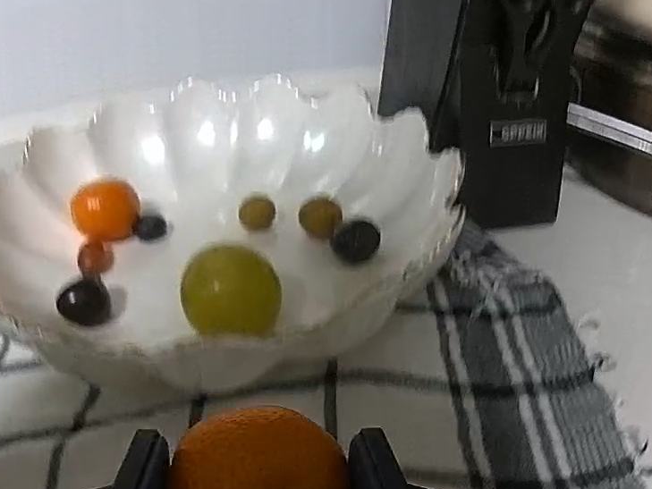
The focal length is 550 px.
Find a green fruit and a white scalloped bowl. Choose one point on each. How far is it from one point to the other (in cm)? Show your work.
Green fruit: pixel (228, 281), depth ≈ 24.7 cm
White scalloped bowl: pixel (198, 147), depth ≈ 39.6 cm
Offset in the image plane ≈ 10.7 cm
Depth offset = 39.6 - 24.7 = 14.9 cm
Distance = √(offset in the image plane² + depth offset²) = √(10.7² + 14.9²) = 18.3 cm
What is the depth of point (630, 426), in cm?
20.6
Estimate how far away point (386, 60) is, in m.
0.39
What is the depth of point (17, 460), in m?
0.23
